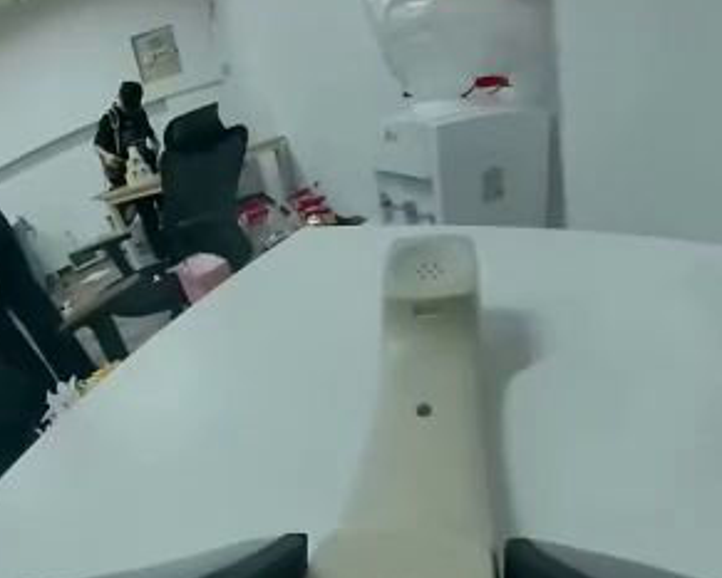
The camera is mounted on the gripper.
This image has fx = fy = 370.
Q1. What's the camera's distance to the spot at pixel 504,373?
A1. The depth is 17.0 centimetres.

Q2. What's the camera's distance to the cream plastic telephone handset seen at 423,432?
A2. The depth is 10.7 centimetres.

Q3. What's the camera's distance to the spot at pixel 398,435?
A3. The depth is 10.8 centimetres.

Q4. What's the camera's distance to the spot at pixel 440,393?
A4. The depth is 11.5 centimetres.

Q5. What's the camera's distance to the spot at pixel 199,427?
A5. The depth is 18.3 centimetres.

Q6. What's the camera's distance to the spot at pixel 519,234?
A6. The depth is 31.7 centimetres.

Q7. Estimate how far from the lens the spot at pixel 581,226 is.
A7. Somewhere near 69.6 centimetres.

